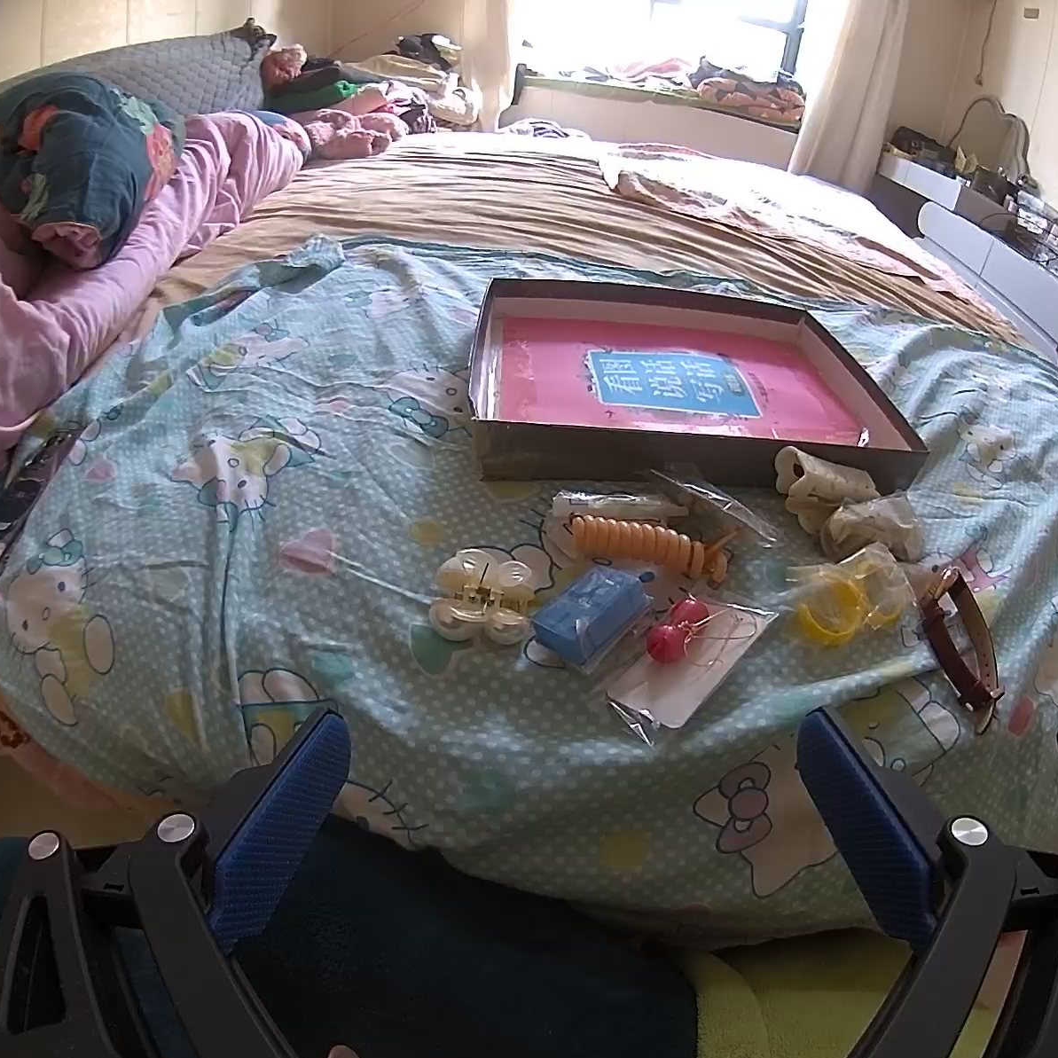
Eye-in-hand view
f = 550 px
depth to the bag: 24.7 centimetres
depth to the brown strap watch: 24.8 centimetres
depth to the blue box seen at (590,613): 22.0 centimetres
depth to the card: 22.5 centimetres
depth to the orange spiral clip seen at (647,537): 24.9 centimetres
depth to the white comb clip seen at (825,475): 28.4 centimetres
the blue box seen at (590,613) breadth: 3.1 centimetres
